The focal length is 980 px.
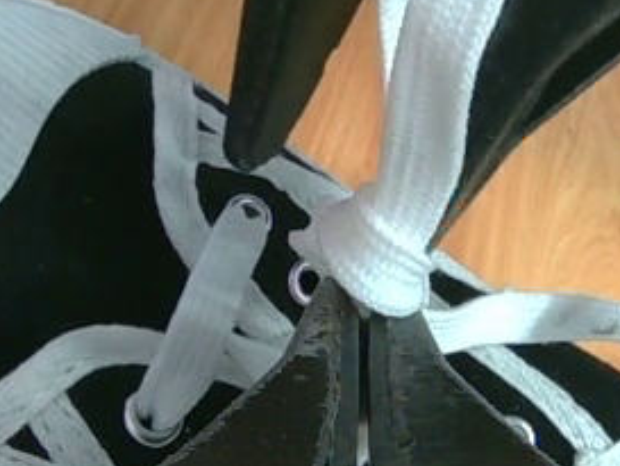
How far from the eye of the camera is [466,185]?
0.142 metres

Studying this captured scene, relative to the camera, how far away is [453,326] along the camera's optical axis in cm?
16.2

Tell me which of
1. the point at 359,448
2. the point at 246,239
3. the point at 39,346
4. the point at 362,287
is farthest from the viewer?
the point at 246,239

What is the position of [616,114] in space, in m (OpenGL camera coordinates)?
(0.103, 0.040, -0.323)

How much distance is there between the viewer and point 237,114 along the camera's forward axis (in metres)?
0.155

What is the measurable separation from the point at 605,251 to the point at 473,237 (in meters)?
0.055

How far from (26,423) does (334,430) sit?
0.203 feet

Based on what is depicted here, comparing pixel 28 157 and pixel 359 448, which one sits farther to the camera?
pixel 28 157

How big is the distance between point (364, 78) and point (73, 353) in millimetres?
140

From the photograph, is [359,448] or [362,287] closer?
[359,448]

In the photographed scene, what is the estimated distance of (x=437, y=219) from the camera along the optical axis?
0.128 metres

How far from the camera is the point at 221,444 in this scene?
0.088 m

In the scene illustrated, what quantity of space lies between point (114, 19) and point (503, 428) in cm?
15.9

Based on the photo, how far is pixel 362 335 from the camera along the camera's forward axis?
0.120 meters

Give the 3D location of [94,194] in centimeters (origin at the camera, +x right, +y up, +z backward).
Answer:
(-3.5, 0.6, -16.2)

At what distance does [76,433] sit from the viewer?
0.139 metres

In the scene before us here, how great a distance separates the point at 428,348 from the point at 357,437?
2.7 centimetres

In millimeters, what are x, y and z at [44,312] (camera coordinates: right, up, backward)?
(-39, -12, -149)

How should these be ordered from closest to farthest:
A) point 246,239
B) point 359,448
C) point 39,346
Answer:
1. point 359,448
2. point 39,346
3. point 246,239

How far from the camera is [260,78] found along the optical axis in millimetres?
150

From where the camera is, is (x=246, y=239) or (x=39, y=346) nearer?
(x=39, y=346)

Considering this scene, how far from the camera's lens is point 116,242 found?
0.529 feet

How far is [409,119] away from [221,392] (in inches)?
2.18
